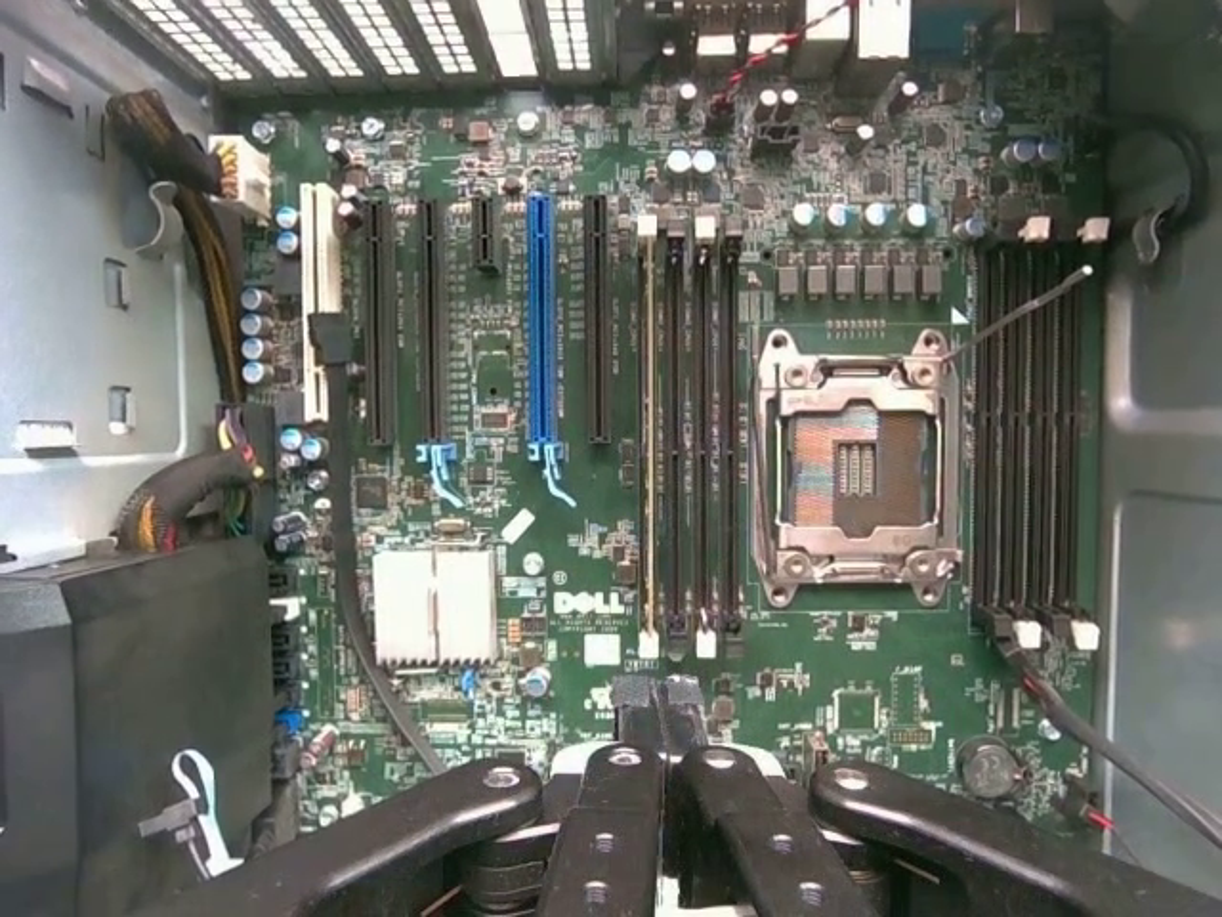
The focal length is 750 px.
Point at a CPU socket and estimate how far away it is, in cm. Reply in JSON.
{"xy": [854, 434], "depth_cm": 27.9}
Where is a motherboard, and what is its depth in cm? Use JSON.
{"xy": [680, 430], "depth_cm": 28.3}
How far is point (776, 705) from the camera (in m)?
0.288
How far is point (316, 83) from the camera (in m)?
0.275
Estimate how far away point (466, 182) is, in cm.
28.4
